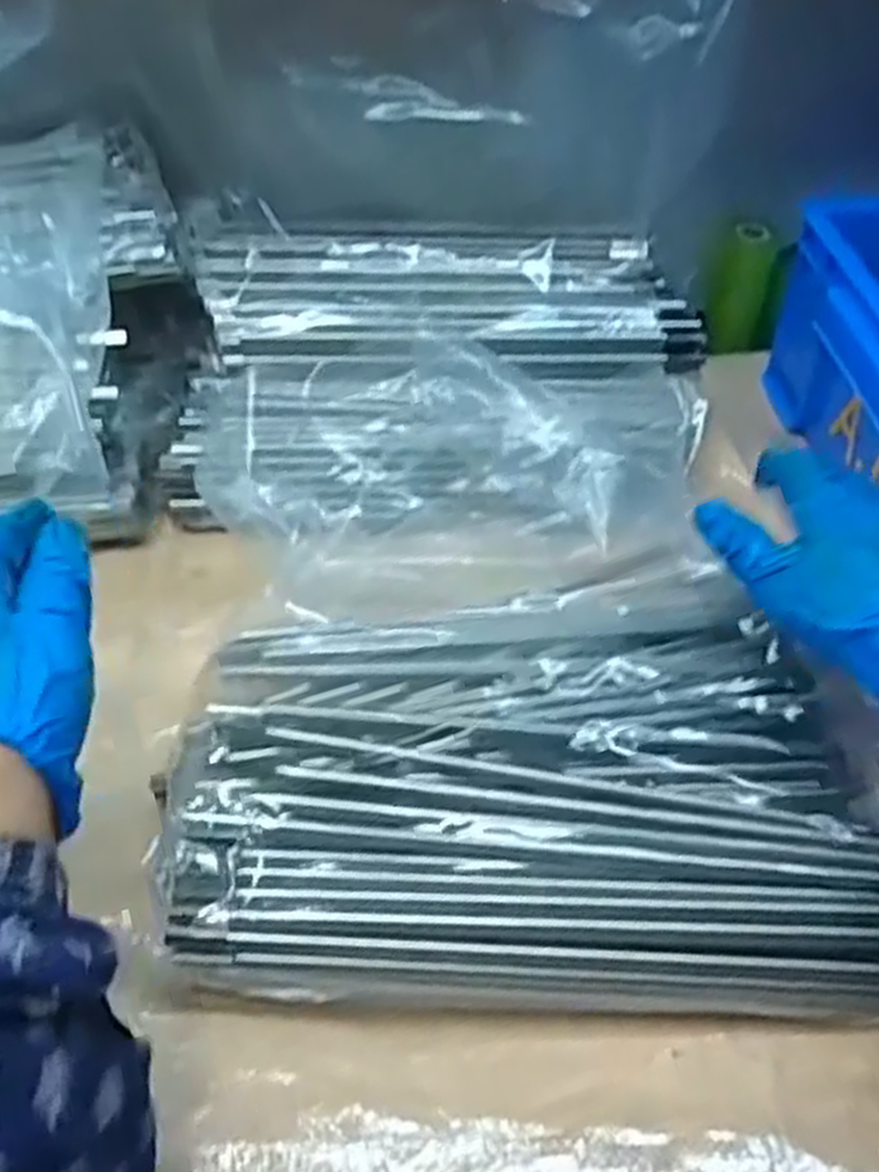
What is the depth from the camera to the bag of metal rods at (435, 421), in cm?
56.3
